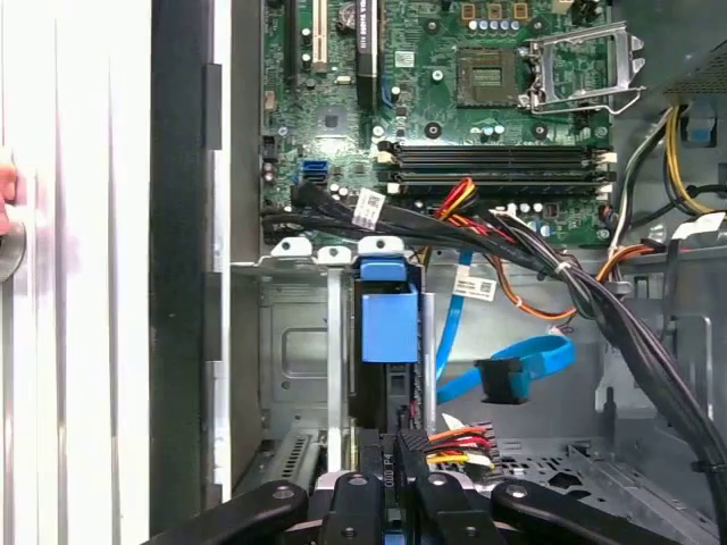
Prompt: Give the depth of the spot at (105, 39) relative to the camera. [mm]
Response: 337 mm

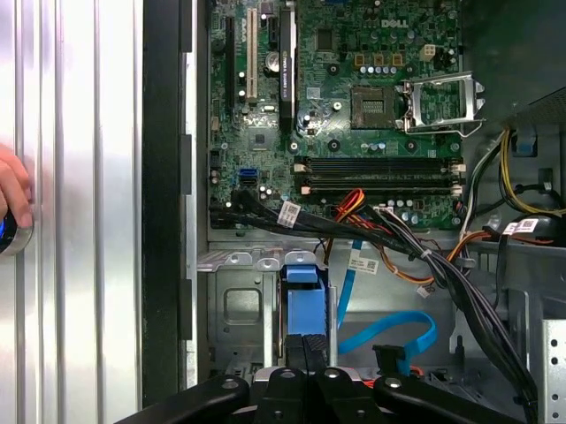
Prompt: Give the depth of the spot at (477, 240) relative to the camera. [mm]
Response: 309 mm

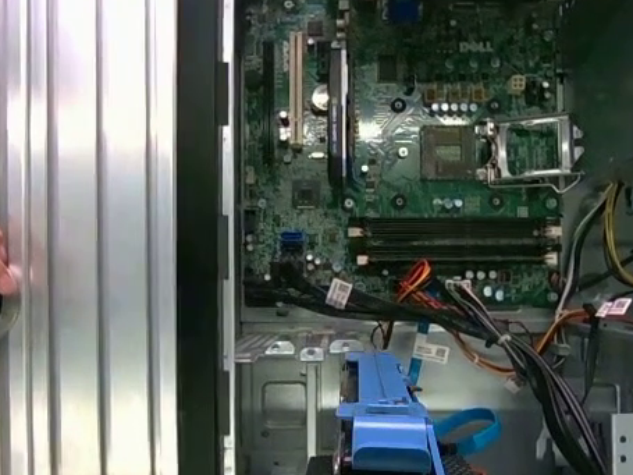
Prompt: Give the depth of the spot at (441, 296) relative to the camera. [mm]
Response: 375 mm

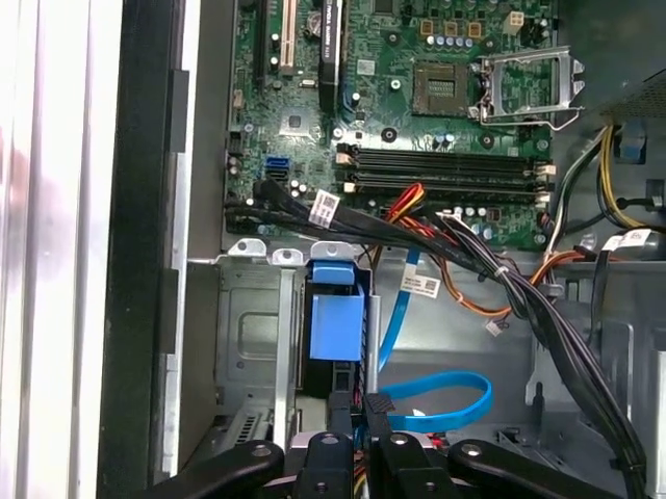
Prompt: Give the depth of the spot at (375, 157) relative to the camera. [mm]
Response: 303 mm

